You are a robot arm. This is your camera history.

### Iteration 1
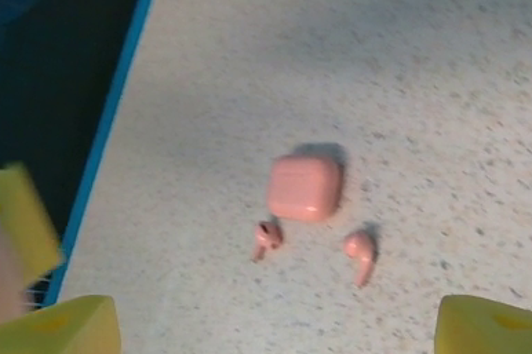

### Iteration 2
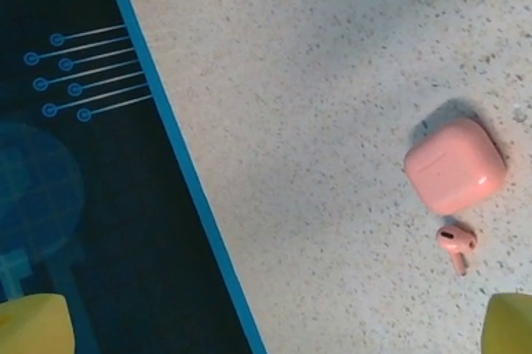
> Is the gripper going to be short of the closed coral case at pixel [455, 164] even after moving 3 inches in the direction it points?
yes
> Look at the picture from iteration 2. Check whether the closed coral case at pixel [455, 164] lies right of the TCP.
yes
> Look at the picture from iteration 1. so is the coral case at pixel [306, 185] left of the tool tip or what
no
